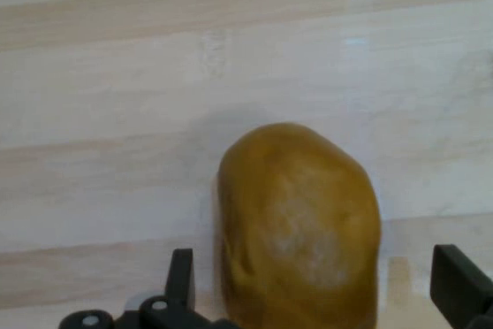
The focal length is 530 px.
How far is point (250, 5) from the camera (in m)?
0.256
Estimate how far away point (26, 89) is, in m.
0.257
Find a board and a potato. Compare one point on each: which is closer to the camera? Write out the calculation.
Board: at (60, 137), depth: about 25.1 cm
Potato: at (299, 234), depth: about 18.1 cm
Depths: 18.1 < 25.1
Answer: potato
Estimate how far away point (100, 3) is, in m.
0.263
